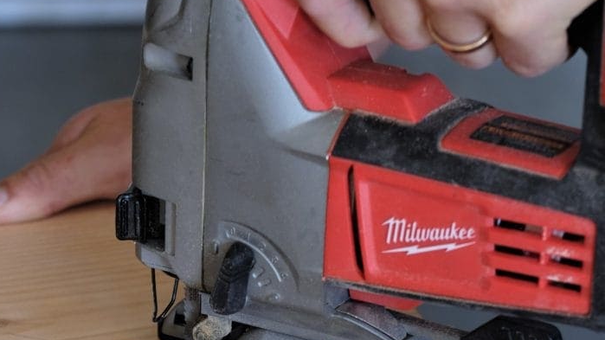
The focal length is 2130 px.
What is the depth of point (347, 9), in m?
0.71
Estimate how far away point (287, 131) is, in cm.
71.8
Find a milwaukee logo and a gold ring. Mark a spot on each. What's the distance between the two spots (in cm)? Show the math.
Milwaukee logo: at (425, 236), depth ≈ 70.9 cm
Gold ring: at (460, 47), depth ≈ 69.1 cm
Difference across the image ≈ 6.1 cm
Depth difference = 70.9 - 69.1 = 1.8 cm
Straight-line distance = sqrt(difference across the image^2 + depth difference^2) = sqrt(6.1^2 + 1.8^2) = 6.4 cm
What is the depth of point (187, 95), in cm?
73.1
